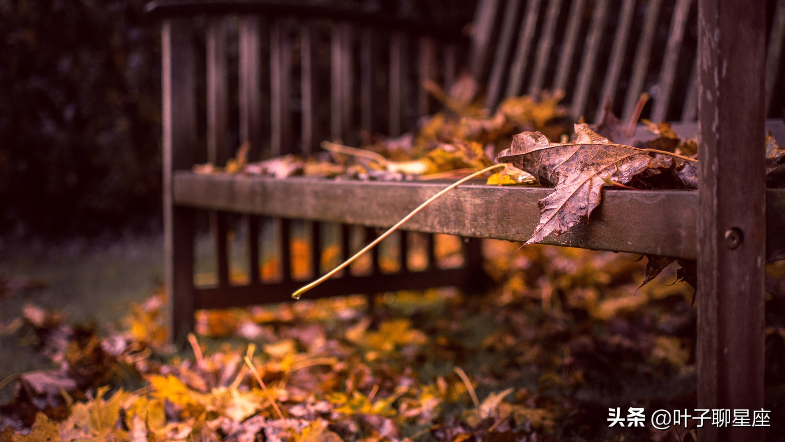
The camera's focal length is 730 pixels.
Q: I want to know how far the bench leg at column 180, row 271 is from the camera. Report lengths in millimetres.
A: That's 1235 mm.
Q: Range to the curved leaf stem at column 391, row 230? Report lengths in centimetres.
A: I'd say 68.3 cm.
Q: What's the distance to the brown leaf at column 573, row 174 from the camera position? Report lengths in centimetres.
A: About 61.9 cm from the camera.
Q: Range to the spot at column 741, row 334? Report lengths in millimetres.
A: Approximately 561 mm.
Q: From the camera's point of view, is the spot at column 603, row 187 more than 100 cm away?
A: no
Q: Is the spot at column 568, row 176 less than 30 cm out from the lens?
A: no
